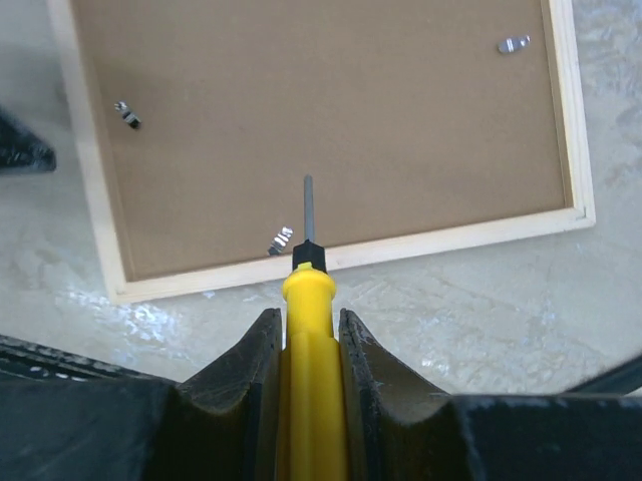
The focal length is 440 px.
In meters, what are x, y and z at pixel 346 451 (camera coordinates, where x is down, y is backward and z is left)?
(0.050, -0.102, -0.006)

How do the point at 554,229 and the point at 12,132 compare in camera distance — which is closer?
the point at 12,132

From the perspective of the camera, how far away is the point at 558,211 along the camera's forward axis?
0.299 metres

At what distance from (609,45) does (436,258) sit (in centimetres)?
18.8

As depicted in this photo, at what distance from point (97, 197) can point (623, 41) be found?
0.382 metres

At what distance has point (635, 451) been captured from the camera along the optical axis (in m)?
0.031

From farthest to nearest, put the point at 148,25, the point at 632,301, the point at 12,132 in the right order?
the point at 632,301, the point at 148,25, the point at 12,132

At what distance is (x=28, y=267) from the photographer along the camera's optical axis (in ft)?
1.031

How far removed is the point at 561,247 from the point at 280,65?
0.234m

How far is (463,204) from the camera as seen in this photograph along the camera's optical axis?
30.2cm

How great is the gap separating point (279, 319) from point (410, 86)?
0.715 feet

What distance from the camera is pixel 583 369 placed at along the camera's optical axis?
1.045 ft

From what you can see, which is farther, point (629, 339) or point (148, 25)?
point (629, 339)

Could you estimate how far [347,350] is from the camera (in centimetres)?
10.6

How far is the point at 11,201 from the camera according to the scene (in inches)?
12.22

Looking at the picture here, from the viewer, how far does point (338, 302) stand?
0.316 meters

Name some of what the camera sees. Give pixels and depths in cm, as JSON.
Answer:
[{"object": "backing board", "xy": [328, 111], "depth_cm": 29.4}, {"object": "yellow screwdriver", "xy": [309, 291], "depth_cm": 13.6}]

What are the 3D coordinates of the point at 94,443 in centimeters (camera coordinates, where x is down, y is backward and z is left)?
(1.5, -3.1, 1.6)
